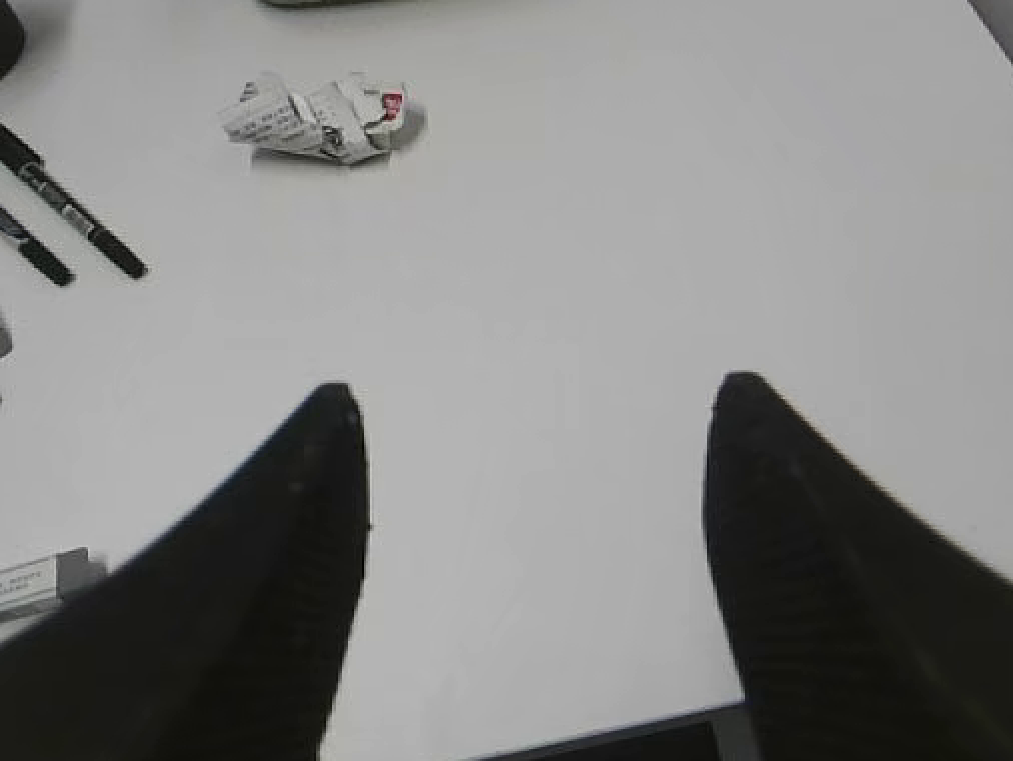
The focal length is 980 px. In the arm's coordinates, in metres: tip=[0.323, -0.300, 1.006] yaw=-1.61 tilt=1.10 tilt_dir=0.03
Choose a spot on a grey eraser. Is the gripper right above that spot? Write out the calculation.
Grey eraser: at (3, 595)
Going straight down, the gripper lands: below the image
Offset right in the image ~ -0.200 m
Offset up in the image ~ 0.062 m
Image right, in the arm's axes = (cos(yaw), sin(yaw)) = (cos(-1.61), sin(-1.61)) = (-0.039, -0.999)
Image up, in the arm's axes = (-sin(yaw), cos(yaw)) = (0.999, -0.039)
Move = offset right * image right + offset up * image up = -0.200 * (-0.039, -0.999) + 0.062 * (0.999, -0.039) = (0.070, 0.197) m
Target = tip + move = (0.323, -0.300) + (0.070, 0.197) = (0.393, -0.103) m
Distance to move = sqrt(0.070**2 + 0.197**2) = 0.209 m
Lined up (within 0.02 m)? 0.209 >= 0.02, so no
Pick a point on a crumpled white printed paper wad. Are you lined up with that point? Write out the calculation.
Crumpled white printed paper wad: at (321, 117)
Going straight down, the gripper lands: below the image
Offset right in the image ~ -0.113 m
Offset up in the image ~ 0.262 m
Image right, in the arm's axes = (cos(yaw), sin(yaw)) = (cos(-1.61), sin(-1.61)) = (-0.039, -0.999)
Image up, in the arm's axes = (-sin(yaw), cos(yaw)) = (0.999, -0.039)
Move = offset right * image right + offset up * image up = -0.113 * (-0.039, -0.999) + 0.262 * (0.999, -0.039) = (0.266, 0.103) m
Target = tip + move = (0.323, -0.300) + (0.266, 0.103) = (0.589, -0.197) m
Distance to move = sqrt(0.266**2 + 0.103**2) = 0.285 m
Lined up (within 0.02 m)? 0.285 >= 0.02, so no
